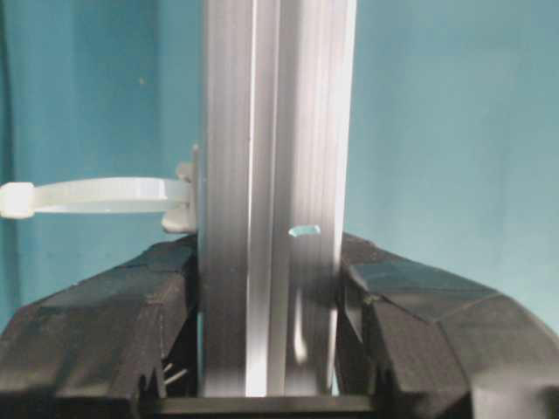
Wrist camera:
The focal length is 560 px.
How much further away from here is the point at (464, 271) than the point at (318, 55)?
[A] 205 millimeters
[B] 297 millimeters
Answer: [B] 297 millimeters
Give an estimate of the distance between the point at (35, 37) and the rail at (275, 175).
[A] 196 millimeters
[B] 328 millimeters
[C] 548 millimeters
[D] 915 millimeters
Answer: [B] 328 millimeters
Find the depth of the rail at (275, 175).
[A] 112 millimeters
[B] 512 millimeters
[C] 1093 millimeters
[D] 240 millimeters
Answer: [A] 112 millimeters
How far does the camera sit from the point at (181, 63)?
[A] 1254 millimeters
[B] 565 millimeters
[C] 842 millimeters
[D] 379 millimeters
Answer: [D] 379 millimeters
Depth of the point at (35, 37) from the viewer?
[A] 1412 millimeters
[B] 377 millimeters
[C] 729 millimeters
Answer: [B] 377 millimeters
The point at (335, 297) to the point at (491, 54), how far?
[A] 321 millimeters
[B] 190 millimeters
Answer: [A] 321 millimeters
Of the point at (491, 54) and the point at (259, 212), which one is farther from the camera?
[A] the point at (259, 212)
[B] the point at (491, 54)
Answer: [B] the point at (491, 54)
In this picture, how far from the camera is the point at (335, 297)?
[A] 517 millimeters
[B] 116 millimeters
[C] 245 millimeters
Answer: [B] 116 millimeters
